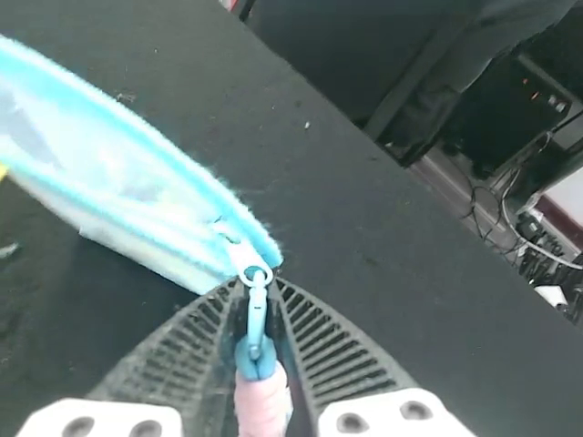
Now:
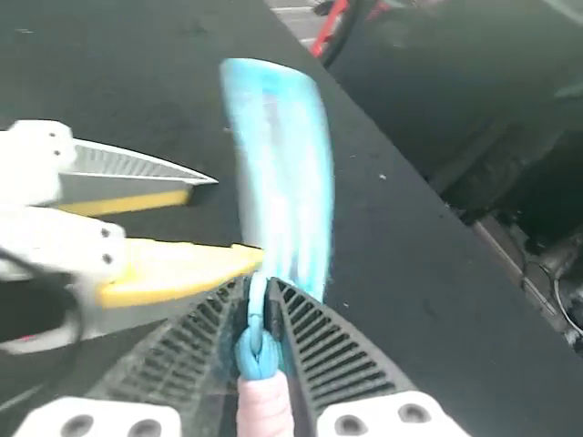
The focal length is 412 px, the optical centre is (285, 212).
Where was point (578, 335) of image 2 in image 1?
[528, 247]
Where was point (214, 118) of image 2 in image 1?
[105, 84]
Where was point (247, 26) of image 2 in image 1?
out of view
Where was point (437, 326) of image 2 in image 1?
[381, 275]
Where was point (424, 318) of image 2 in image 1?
[366, 269]
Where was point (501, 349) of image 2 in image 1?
[447, 286]
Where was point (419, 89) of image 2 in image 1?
[344, 25]
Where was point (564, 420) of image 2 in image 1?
[517, 346]
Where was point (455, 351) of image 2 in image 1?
[401, 297]
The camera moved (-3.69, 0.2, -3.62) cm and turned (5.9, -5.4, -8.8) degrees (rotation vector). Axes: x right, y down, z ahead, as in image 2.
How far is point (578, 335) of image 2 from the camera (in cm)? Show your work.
Same point in image 1: (528, 247)
Lens distortion: small
Corrected for the turn = (528, 247) rotated by (-5.9, 5.4, 8.8) degrees = (576, 337)
Shift in x = 576 - 578 = -2 px, too small to triangulate
Estimated depth ≈ 144.2 cm
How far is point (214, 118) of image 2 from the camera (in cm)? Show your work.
Same point in image 1: (105, 84)
Lens distortion: small
Corrected for the turn = (105, 84) rotated by (-5.9, 5.4, 8.8) degrees = (171, 111)
Shift in x = 171 - 214 = -43 px
Pixels from centre = 171 - 285 = -114 px
Depth = (focal length × move right - pixels from centre × move ahead) / shift = (412 × (-3.69) - (-114) × (-3.62)) / (-43) = (-1520.28 - 412.68) / (-43) = -1932.96 / (-43) = 45.0 cm
